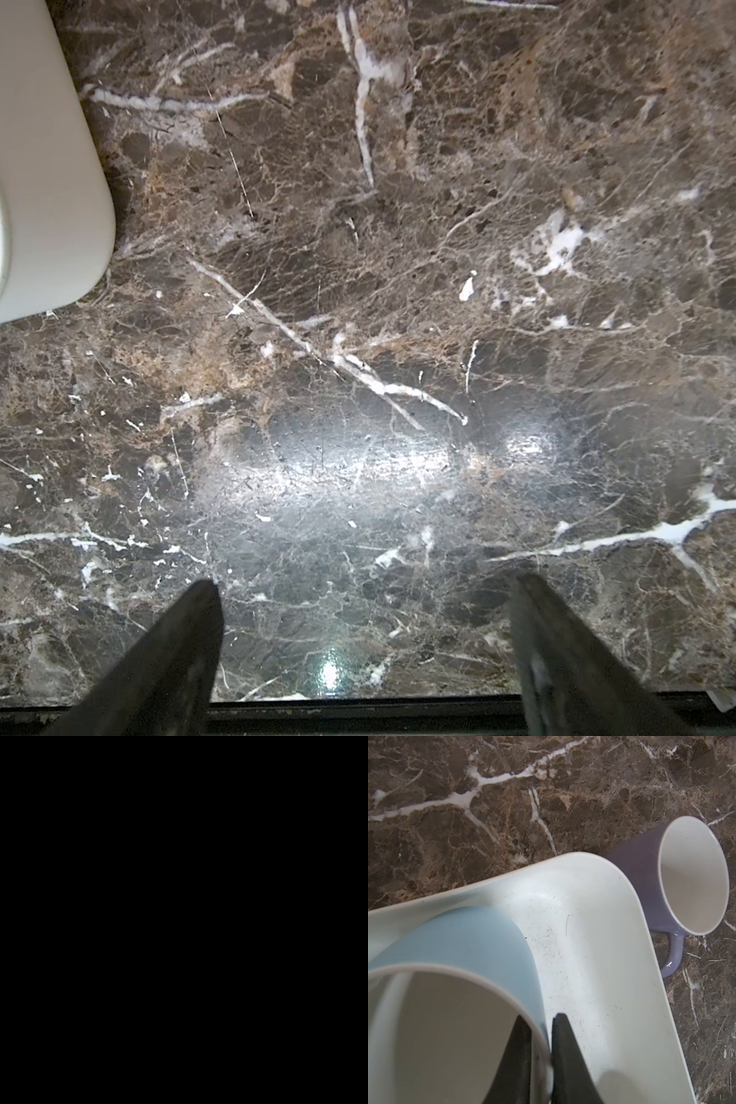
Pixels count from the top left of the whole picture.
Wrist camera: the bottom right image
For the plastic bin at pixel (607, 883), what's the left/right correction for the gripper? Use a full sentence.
The horizontal offset in the image from the tool tip to the plastic bin at pixel (607, 883) is 5.0 cm to the right.
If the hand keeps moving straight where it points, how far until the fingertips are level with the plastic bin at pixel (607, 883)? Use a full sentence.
Counting only the direction the gripper points, the plastic bin at pixel (607, 883) is ahead of the jaw tips by 9.4 cm.
